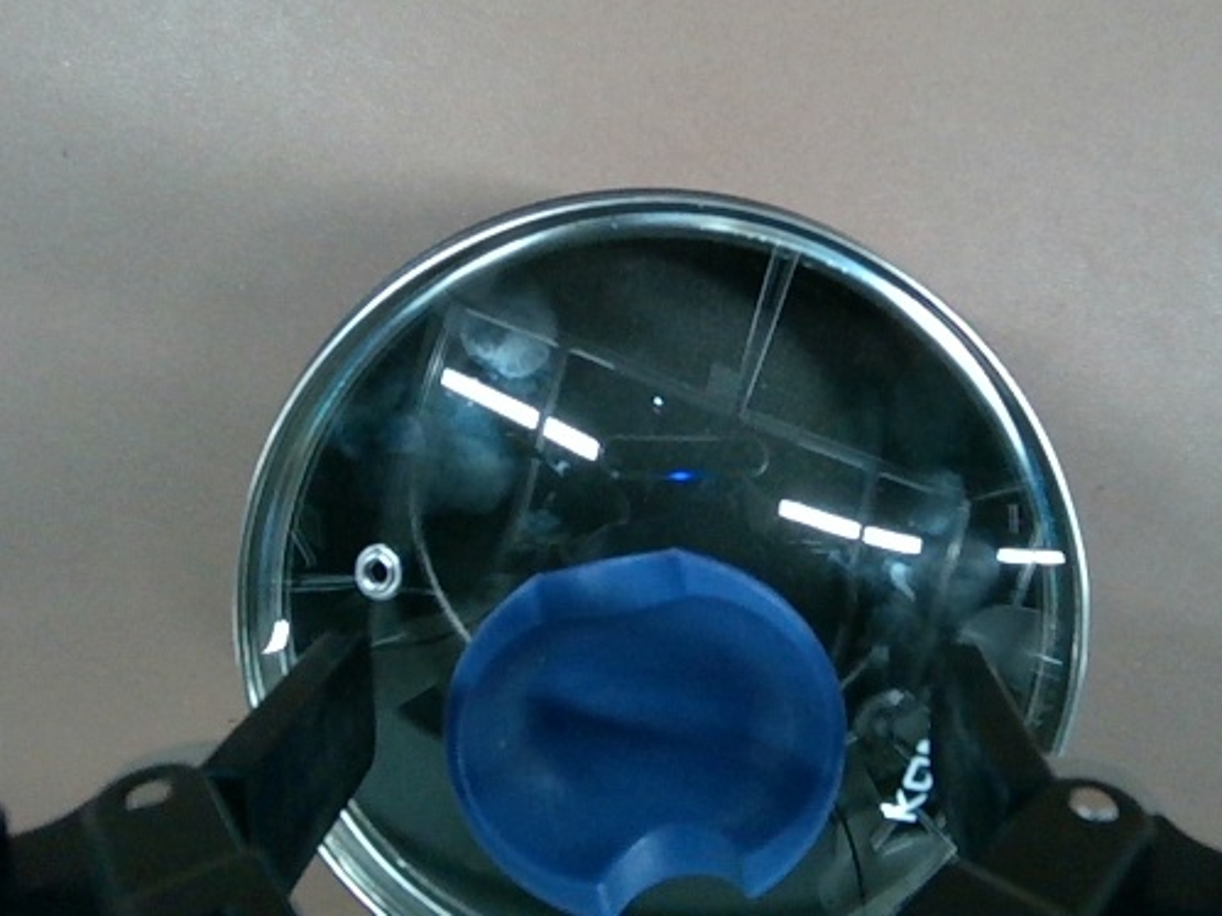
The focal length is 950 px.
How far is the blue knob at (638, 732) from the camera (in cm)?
14.3
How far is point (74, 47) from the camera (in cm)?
26.6
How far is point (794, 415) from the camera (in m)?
0.236
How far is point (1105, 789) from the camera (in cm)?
10.7
